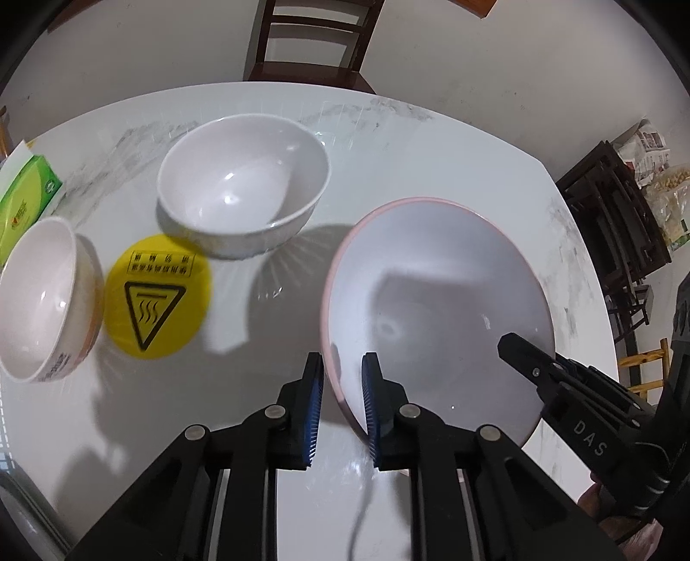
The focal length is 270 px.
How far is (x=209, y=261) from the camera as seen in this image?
0.18m

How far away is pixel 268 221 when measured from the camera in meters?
0.20

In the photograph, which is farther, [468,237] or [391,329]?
[391,329]

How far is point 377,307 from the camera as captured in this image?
177 mm

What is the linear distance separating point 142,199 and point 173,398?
0.17m

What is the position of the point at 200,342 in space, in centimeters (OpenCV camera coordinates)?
(-9.7, 3.3, 15.8)

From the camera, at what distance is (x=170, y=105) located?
0.752 feet

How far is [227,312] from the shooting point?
0.17 metres

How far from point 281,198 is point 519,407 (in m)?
0.24

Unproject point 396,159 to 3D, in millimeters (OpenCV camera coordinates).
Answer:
(62, -156, 276)

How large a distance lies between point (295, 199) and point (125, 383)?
0.638ft

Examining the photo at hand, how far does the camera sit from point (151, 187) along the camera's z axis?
186 mm

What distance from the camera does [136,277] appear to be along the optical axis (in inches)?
6.22

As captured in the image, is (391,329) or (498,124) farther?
(498,124)

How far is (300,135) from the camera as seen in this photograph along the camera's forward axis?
17.0cm

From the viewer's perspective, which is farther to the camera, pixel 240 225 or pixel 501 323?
pixel 240 225

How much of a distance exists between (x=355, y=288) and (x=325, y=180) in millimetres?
69

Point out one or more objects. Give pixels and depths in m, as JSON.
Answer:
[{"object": "yellow warning sticker", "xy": [157, 295], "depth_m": 0.159}]
